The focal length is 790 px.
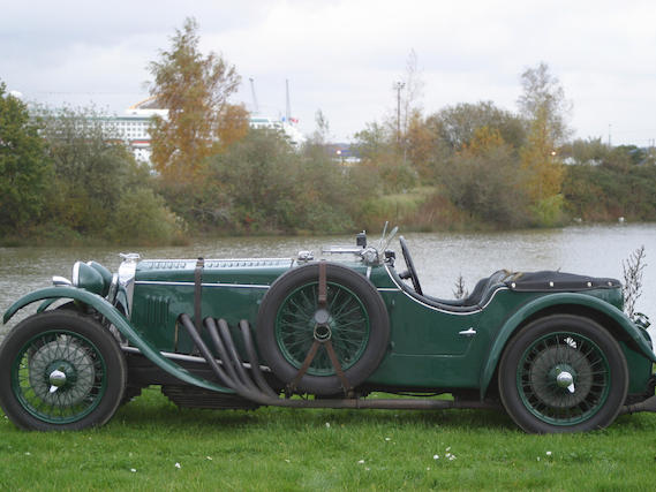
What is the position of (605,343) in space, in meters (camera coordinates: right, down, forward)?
(1.73, 0.61, 4.87)

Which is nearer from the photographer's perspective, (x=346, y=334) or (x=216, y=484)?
(x=216, y=484)

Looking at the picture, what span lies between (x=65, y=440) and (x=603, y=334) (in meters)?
3.34

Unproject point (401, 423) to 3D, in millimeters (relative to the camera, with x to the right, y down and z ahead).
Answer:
(490, 1179, 5216)

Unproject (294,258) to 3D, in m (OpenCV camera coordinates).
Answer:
(-0.23, 0.09, 5.38)

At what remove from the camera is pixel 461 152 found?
4587 cm

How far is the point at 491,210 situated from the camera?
3849cm

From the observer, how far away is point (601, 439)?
187 inches

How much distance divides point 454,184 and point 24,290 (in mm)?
26128

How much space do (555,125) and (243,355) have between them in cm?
4950

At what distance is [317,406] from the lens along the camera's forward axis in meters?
4.94

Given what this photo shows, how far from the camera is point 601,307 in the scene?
192 inches

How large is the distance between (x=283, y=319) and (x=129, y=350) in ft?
3.33

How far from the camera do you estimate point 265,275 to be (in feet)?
16.7

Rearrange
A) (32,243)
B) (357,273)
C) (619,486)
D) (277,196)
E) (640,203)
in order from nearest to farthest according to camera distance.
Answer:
1. (619,486)
2. (357,273)
3. (32,243)
4. (277,196)
5. (640,203)

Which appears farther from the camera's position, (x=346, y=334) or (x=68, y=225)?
(x=68, y=225)

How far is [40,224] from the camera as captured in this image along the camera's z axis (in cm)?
2987

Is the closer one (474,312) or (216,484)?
(216,484)

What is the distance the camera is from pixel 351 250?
5183mm

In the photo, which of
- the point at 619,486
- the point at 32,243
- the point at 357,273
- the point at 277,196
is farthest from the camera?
the point at 277,196

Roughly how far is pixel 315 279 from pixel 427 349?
85 centimetres

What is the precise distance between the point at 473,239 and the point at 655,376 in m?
27.2

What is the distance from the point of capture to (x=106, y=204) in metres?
30.4
